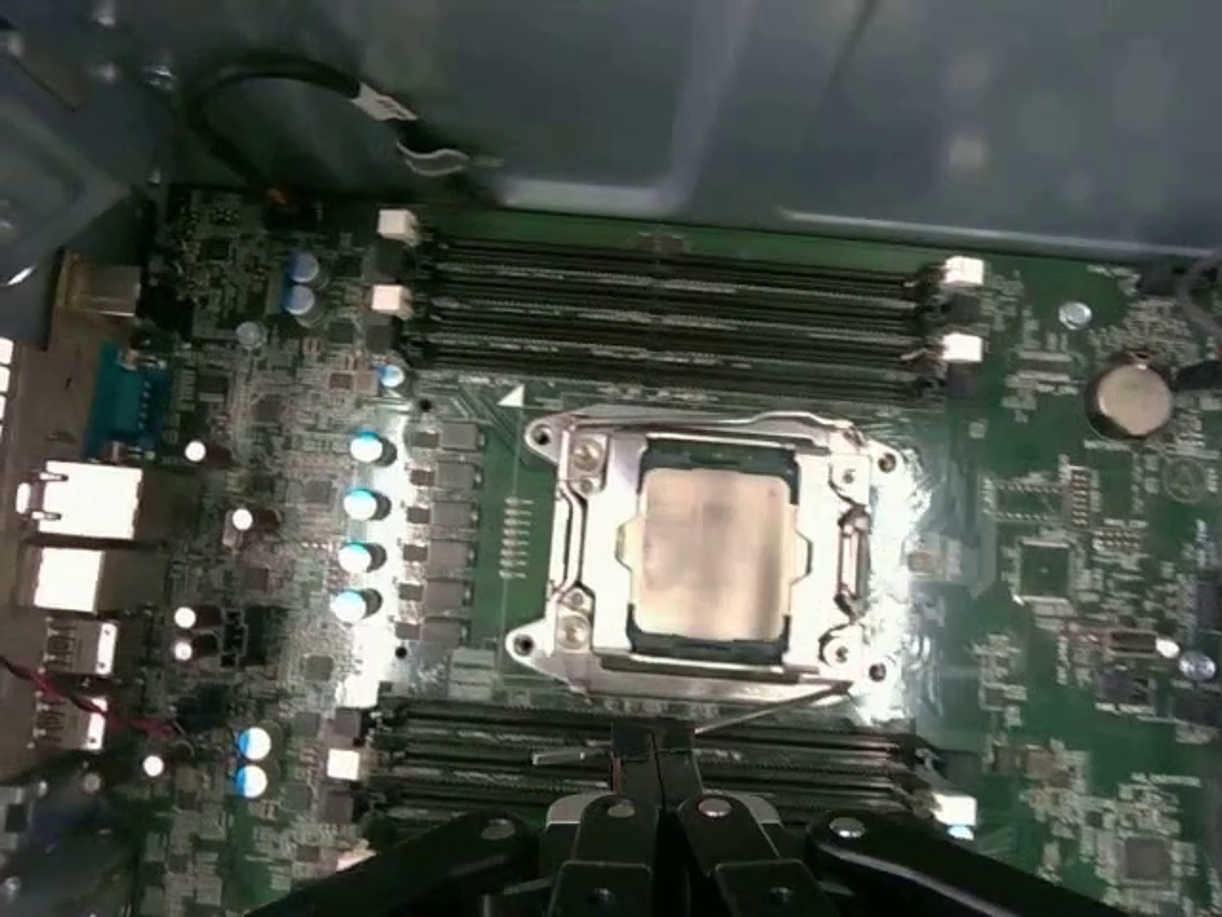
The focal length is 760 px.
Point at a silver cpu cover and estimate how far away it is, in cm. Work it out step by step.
Position in the image: (711, 539)
Opposite edges: (553, 543), (867, 564)
Size in the image = √((867 − 553)² + (564 − 543)²) = 315 px
Physical size ≈ 8.3 cm
Depth = focal length × physical size / size in the image = 760 × 8.3 / 315 = 20.0 cm
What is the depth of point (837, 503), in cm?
19.9
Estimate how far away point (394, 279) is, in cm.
19.5
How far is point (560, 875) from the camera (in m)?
0.09
